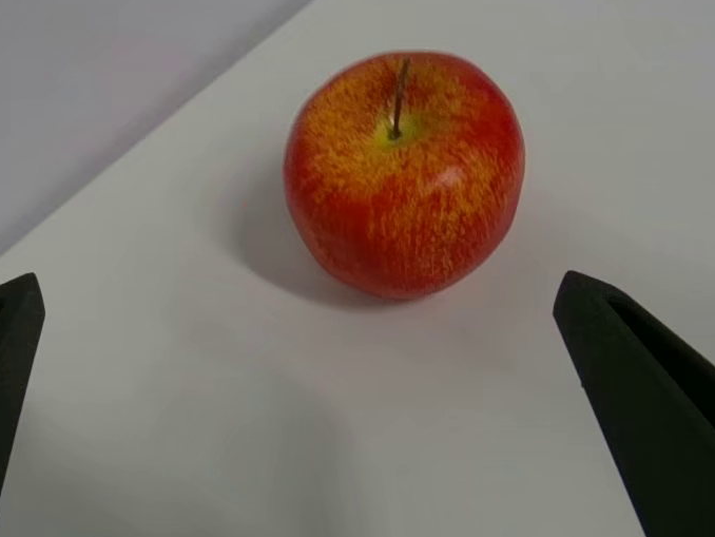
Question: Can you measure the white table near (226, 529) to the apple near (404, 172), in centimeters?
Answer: Somewhere around 12.5 cm.

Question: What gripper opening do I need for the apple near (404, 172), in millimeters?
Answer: It's about 76 mm across.

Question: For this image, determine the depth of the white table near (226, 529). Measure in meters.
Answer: Depth: 0.220 m.

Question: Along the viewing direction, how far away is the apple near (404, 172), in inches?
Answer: Approximately 8.0 in.

